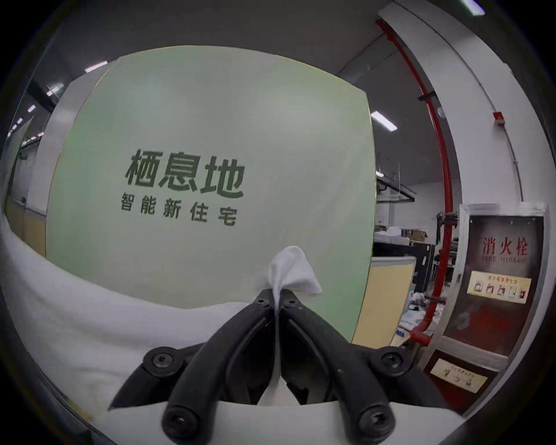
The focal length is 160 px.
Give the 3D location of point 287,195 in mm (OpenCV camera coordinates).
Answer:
(22, -65, 393)

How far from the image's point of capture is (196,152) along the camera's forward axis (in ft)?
1.091

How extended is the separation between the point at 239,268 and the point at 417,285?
2.863 m

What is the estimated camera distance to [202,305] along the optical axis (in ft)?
1.068

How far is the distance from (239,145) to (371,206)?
1.412 feet

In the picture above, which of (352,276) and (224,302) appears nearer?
(224,302)

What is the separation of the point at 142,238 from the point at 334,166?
0.528m

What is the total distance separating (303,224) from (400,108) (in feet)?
17.807

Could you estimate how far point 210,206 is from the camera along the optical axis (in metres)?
0.342

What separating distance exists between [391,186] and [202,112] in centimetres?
717.6

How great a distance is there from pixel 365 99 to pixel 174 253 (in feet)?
2.799

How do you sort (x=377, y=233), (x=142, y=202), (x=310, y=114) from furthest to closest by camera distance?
1. (x=377, y=233)
2. (x=310, y=114)
3. (x=142, y=202)

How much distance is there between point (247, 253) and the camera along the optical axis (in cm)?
36.2

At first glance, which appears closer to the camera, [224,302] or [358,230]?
[224,302]

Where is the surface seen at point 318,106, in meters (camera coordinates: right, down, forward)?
(0.129, -0.373, 0.431)

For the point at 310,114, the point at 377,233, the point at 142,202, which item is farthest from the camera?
the point at 377,233

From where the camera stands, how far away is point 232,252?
1.157 feet

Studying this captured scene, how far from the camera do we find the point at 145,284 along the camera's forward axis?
11.23 inches

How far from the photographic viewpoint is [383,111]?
346.4 centimetres

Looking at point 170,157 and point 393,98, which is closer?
point 170,157

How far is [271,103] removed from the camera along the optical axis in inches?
15.25

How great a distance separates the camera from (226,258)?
1.143ft

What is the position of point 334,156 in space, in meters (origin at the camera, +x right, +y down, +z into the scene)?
(0.163, -0.193, 0.437)
